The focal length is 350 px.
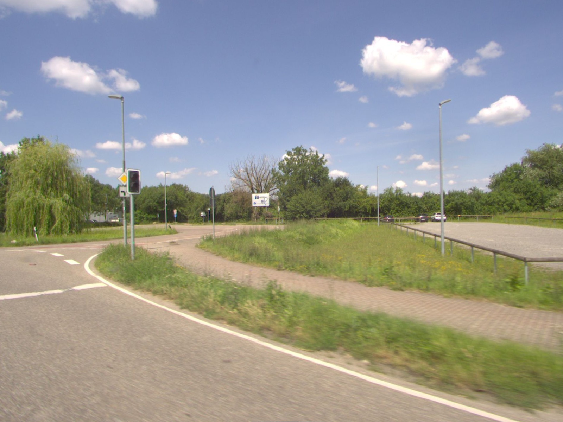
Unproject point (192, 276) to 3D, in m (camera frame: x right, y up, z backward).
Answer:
(-2.05, -1.46, -7.96)

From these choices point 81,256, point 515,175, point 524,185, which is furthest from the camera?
point 515,175

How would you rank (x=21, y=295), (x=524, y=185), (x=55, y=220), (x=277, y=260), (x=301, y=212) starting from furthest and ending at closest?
(x=524, y=185)
(x=301, y=212)
(x=55, y=220)
(x=277, y=260)
(x=21, y=295)

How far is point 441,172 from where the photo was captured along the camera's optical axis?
718 inches

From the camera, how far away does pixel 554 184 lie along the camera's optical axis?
6233 cm

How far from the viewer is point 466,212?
200 feet

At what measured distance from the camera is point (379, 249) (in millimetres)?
22309

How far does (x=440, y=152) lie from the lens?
18.3 meters

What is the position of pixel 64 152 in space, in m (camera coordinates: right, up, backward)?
(-21.64, 5.60, -34.92)

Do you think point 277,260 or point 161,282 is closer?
point 161,282

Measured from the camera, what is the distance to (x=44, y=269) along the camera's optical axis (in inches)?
400

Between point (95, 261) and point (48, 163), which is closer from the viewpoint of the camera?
point (95, 261)

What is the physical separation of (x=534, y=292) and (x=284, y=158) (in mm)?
68546

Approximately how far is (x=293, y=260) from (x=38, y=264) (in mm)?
8286

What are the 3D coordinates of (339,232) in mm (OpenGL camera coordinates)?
(5160, -1856, -30381)

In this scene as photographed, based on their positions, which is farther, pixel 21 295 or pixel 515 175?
pixel 515 175

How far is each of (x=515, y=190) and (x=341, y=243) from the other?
54.9 metres

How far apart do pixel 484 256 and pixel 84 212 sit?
123ft

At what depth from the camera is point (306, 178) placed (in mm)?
67630

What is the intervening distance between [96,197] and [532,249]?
228 feet

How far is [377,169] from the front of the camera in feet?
152

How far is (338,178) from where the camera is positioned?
2679 inches

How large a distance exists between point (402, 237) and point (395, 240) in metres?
2.05
